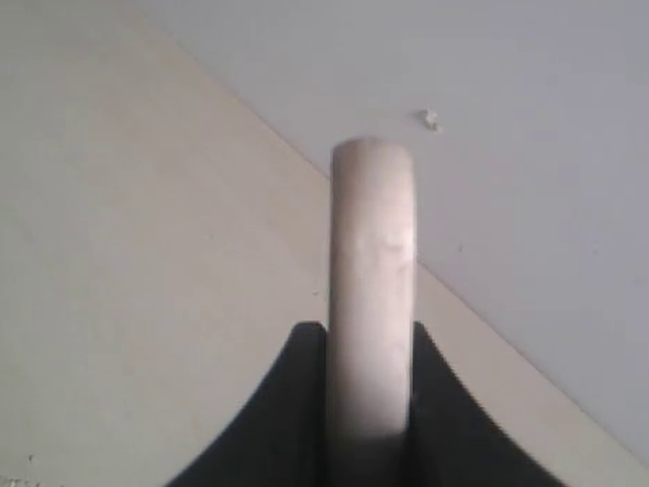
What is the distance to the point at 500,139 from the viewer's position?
1.796ft

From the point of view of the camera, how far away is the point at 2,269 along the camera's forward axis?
0.491 metres

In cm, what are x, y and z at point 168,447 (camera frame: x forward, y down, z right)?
(44.3, 12.3, -9.5)

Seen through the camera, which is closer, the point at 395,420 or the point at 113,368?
the point at 395,420

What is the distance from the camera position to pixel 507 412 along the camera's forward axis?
0.554 metres

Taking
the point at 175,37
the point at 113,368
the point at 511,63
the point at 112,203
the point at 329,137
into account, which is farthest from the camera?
the point at 175,37

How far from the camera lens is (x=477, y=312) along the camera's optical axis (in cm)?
62.0

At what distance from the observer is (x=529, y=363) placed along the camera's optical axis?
0.600m

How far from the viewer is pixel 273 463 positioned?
0.078 metres

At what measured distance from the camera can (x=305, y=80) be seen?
0.667 metres

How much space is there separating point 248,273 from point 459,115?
0.218 metres

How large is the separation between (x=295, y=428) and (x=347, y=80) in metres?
0.575

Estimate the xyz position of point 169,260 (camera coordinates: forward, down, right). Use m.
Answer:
(0.546, 0.013, -0.120)

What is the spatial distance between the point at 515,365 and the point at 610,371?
0.076m

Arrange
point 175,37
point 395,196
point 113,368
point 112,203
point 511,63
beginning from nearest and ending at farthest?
point 395,196, point 113,368, point 511,63, point 112,203, point 175,37

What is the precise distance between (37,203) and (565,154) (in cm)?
40.6

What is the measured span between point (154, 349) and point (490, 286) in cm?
28.7

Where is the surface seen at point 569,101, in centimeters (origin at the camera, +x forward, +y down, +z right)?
(49.8, -10.5, 18.2)

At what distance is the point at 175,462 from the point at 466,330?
0.901ft

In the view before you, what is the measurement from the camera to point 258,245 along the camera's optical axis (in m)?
0.589

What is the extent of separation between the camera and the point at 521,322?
59.4cm

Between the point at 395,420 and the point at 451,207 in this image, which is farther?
the point at 451,207

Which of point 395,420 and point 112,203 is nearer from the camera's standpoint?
point 395,420
